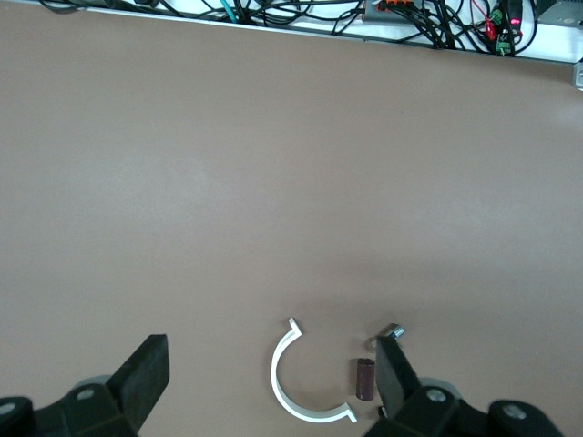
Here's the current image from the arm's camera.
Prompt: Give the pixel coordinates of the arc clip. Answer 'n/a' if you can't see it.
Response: (x=277, y=389)

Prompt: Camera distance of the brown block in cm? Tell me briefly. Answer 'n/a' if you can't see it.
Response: About 58 centimeters.

